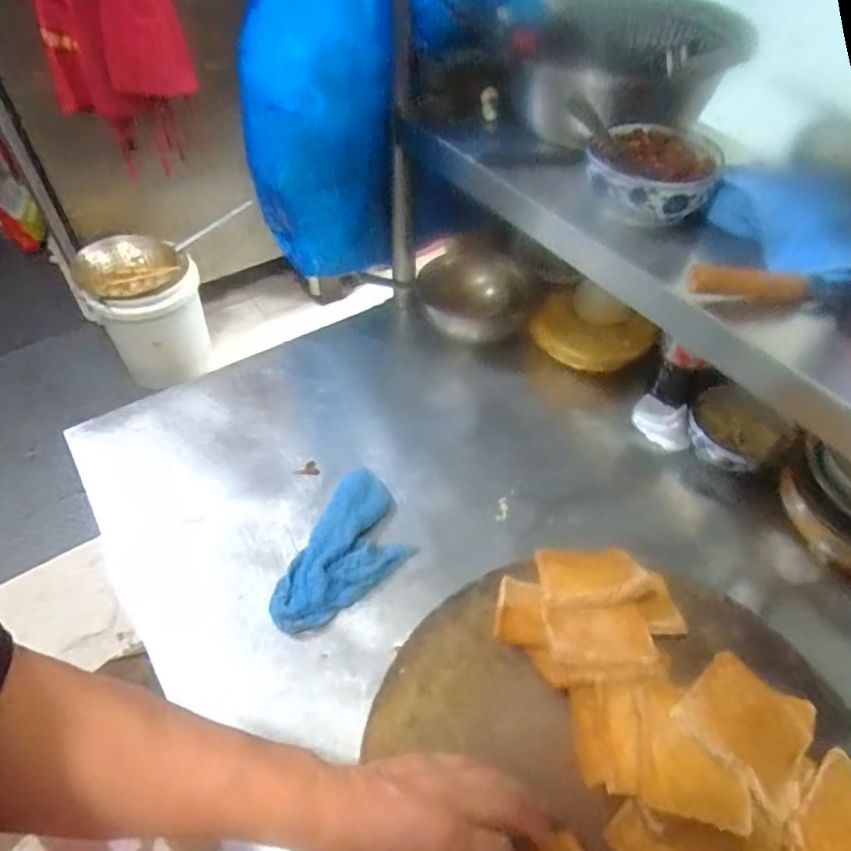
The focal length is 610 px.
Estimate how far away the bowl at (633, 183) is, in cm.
57.4
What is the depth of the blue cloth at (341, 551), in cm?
68.7
